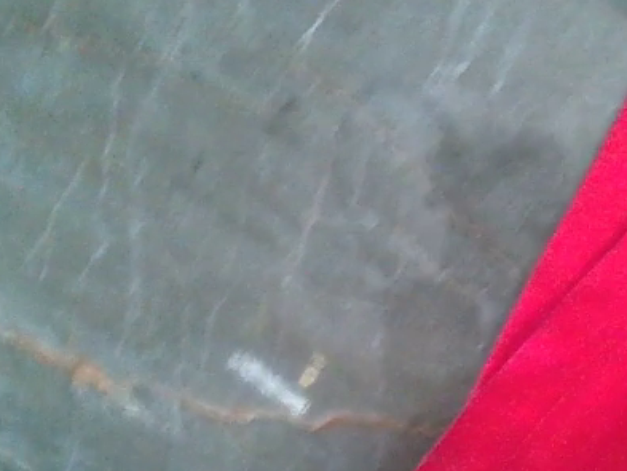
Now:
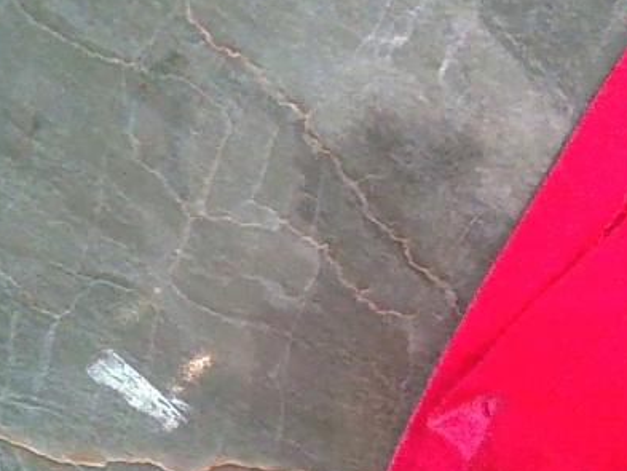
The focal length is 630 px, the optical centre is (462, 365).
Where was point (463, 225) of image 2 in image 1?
[522, 213]
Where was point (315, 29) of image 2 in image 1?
[396, 66]
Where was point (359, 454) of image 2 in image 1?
[446, 406]
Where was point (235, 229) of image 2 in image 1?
[342, 228]
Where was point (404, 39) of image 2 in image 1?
[466, 65]
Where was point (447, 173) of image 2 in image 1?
[507, 171]
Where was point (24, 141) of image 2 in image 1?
[191, 175]
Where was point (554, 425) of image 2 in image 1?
[608, 378]
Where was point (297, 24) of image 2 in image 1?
[382, 64]
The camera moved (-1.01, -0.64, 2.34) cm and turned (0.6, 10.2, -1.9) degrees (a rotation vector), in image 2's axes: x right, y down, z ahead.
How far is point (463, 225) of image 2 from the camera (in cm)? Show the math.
Match in image 1: (522, 213)
Lens distortion: small
With the camera's turn undone = (522, 213) rotated by (-0.6, -10.2, 1.9) degrees = (414, 220)
Parallax in x = 414 - 463 = -49 px
Pixels from centre = 414 - 462 = -48 px
Depth = (focal length × move right - pixels from centre × move ahead) / parallax = (630 × (-1.01) - (-48) × 2.34) / (-49) = (-636.3 - (-112.32)) / (-49) = -523.98 / (-49) = 10.7 cm
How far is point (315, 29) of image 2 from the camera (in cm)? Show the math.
Match in image 1: (396, 66)
Lens distortion: small
With the camera's turn undone = (396, 66) rotated by (-0.6, -10.2, 1.9) degrees = (290, 60)
Parallax in y = 60 - 29 = 31 px
Pixels from centre = 60 - 365 = -305 px
Depth = (focal length × move down - pixels from centre × move ahead) / parallax = (630 × (-0.64) - (-305) × 2.34) / 31 = (-403.2 - (-713.7)) / 31 = 310.5 / 31 = 10.0 cm
